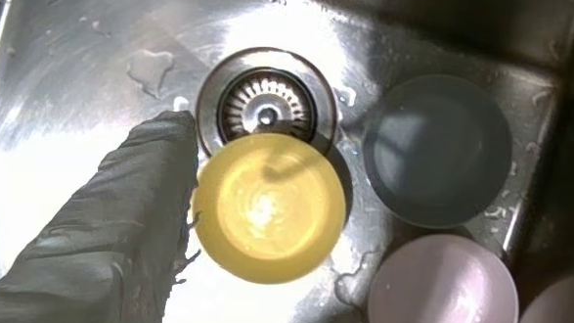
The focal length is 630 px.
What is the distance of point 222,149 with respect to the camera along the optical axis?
0.497 meters

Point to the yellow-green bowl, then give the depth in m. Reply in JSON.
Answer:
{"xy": [269, 207], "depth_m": 0.498}

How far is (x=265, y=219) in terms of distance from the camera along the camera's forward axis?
499 mm

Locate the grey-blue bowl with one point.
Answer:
(437, 152)

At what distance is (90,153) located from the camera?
1.824 feet

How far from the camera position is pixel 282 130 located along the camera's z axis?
54.7cm

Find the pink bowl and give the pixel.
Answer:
(443, 306)

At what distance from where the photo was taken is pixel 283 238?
19.63 inches

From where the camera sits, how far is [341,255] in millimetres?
545

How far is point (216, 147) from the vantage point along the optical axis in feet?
1.806
